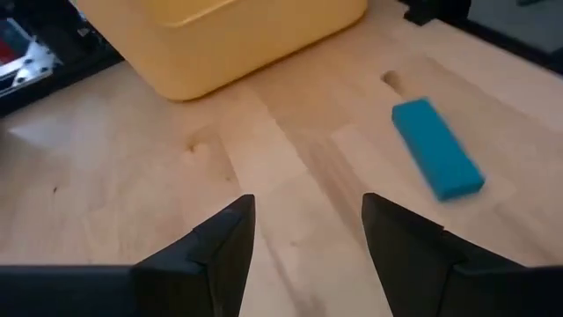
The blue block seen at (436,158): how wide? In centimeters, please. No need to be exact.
3
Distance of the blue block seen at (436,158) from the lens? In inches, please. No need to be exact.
6
